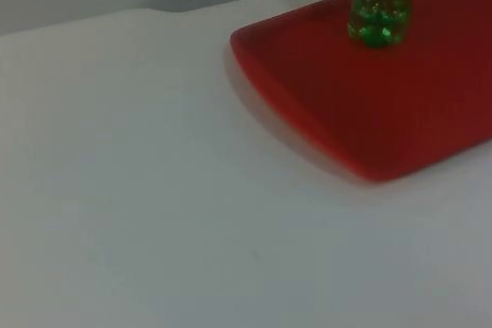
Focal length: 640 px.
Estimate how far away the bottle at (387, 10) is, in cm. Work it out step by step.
True size ≈ 5.8 cm
Endpoints: (352, 6), (410, 14)
Apparent size = √((410 − 352)² + (14 − 6)²) = 59 px
Depth = focal length × true size / apparent size = 640 × 5.8 / 59 = 62.9 cm
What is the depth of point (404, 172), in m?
0.55
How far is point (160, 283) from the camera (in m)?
0.49
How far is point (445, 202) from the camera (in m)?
0.53
